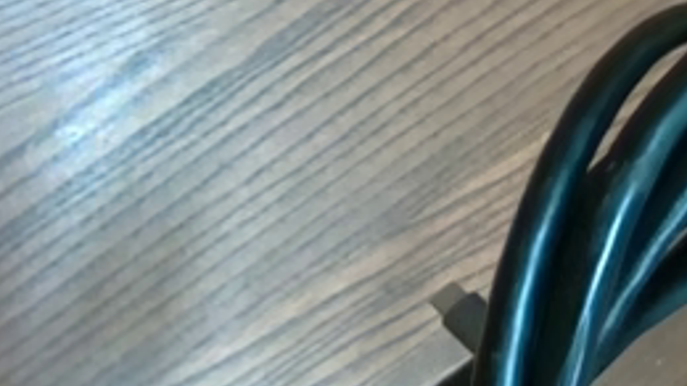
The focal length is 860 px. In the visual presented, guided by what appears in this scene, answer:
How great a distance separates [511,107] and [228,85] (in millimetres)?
137

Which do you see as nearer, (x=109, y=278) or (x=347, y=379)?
(x=109, y=278)

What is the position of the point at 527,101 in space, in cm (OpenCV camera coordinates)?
(9.3, -4.6, 42.6)

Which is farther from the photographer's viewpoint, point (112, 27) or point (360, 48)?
point (360, 48)

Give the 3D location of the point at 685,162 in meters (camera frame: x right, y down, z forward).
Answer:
(0.034, -0.003, 0.080)

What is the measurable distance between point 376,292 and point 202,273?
3.04 inches

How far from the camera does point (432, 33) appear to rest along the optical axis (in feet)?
1.350

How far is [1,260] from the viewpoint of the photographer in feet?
1.171

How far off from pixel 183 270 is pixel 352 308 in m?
0.075

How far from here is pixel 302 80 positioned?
393 mm

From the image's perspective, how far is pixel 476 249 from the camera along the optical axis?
0.416 meters

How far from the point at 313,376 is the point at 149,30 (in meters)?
0.162

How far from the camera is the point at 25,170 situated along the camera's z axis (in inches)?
14.18

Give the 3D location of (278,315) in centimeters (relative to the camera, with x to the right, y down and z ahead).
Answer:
(-2.6, 5.3, 38.7)

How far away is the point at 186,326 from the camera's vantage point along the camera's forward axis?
0.376 meters

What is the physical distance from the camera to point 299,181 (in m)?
0.391

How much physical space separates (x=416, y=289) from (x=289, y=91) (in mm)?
108

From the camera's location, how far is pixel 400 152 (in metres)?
0.405

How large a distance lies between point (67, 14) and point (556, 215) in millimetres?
321

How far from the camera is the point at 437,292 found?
40.8 cm
